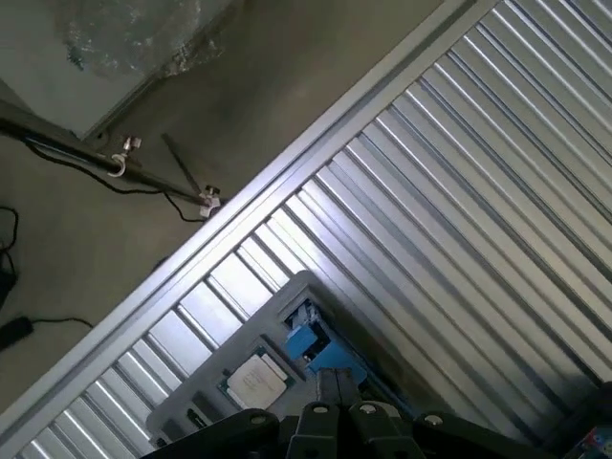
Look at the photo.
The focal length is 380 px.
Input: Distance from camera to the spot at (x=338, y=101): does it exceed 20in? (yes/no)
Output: No
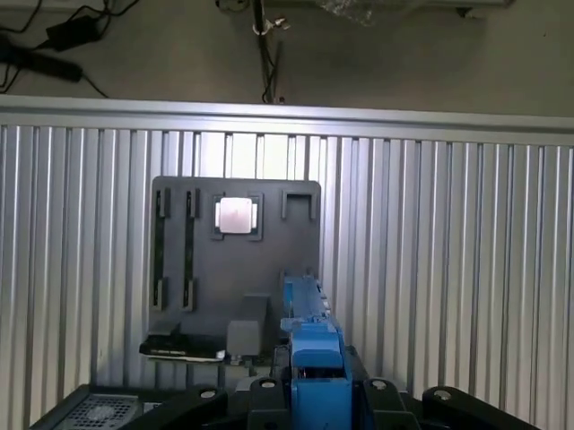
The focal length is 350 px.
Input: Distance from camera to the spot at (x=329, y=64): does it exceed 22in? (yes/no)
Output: Yes
